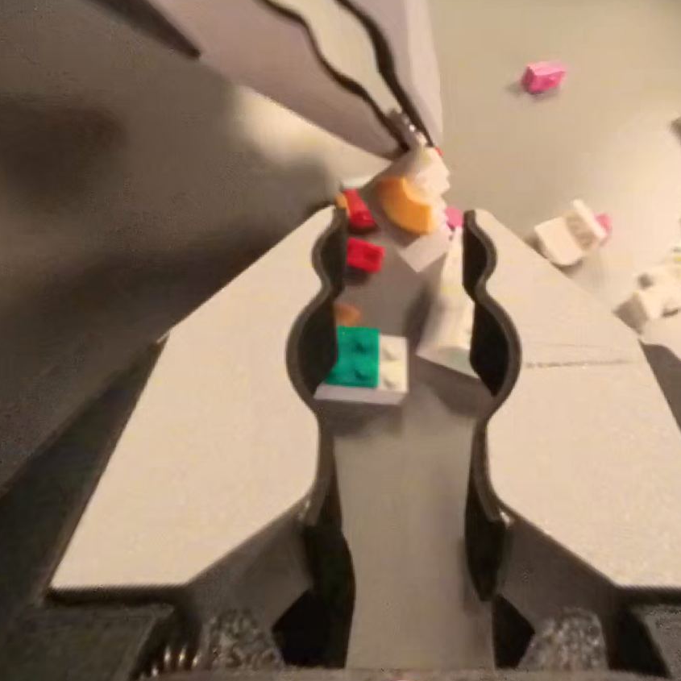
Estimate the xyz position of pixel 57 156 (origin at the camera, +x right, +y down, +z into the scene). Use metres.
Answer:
(-0.084, -0.057, 0.201)

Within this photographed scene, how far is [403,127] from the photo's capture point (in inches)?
6.89

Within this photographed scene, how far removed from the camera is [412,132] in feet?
0.57

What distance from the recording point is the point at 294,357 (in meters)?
0.10

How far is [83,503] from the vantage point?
0.08 meters

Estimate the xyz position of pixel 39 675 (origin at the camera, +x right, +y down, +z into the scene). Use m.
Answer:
(-0.026, 0.029, 0.064)

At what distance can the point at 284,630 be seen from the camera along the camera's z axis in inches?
6.05

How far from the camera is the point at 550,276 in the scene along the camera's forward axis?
107 mm

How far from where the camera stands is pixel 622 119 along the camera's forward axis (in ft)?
0.81

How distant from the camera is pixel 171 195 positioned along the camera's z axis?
20.0cm

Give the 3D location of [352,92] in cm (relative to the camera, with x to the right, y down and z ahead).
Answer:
(0.4, -6.5, 16.1)

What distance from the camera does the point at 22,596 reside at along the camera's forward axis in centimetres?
7.0
